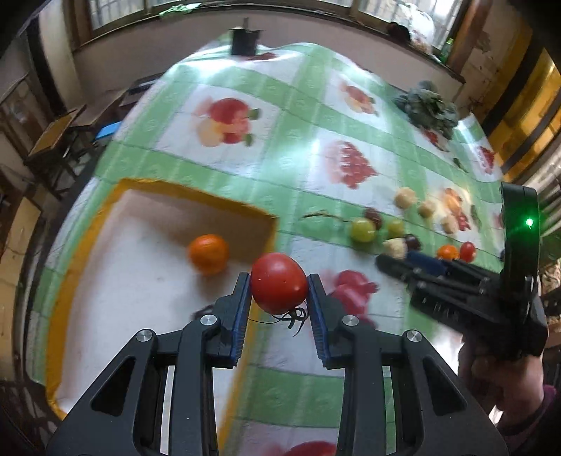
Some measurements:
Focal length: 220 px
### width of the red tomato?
approximately 3.0cm

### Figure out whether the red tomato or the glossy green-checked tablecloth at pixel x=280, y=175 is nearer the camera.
the red tomato

